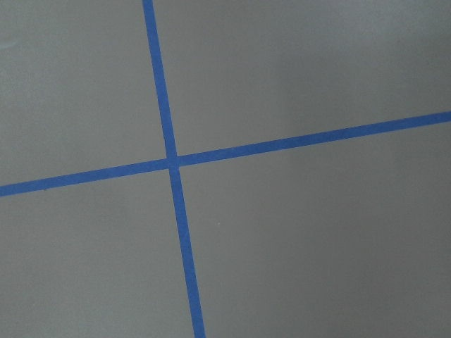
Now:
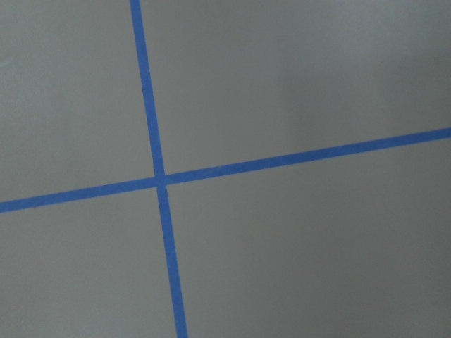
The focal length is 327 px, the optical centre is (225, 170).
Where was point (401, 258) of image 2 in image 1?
[416, 239]
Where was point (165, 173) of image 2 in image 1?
[178, 155]
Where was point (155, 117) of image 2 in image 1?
[166, 98]
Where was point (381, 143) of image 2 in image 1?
[396, 123]
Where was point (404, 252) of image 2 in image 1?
[419, 233]
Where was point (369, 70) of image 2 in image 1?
[383, 49]
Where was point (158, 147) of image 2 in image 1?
[170, 128]
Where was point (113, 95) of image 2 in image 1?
[124, 75]
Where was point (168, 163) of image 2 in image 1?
[180, 145]
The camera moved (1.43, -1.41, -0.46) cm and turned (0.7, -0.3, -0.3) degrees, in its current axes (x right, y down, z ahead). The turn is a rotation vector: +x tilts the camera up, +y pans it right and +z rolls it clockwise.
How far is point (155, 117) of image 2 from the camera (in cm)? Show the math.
Match in image 1: (166, 98)
Lens distortion: small
With the camera's turn undone = (166, 98) rotated by (-0.7, 0.3, 0.3) degrees = (168, 102)
Parallax in y = 102 - 117 = -15 px
Pixels from centre = 102 - 170 = -68 px
Depth = (focal length * move down - pixels from centre * move ahead) / parallax = (327 * (-1.41) - (-68) * (-0.46)) / (-15) = (-461.07 - 31.28) / (-15) = -492.35 / (-15) = 32.8 cm
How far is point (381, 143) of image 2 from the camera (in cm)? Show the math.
Match in image 1: (396, 123)
Lens distortion: small
With the camera's turn undone = (396, 123) rotated by (-0.7, 0.3, 0.3) degrees = (398, 128)
Parallax in x = 398 - 381 = 17 px
Pixels from centre = 398 - 225 = 173 px
Depth = (focal length * move right - pixels from centre * move ahead) / parallax = (327 * 1.43 - 173 * (-0.46)) / 17 = (467.61 - (-79.58)) / 17 = 547.19 / 17 = 32.2 cm
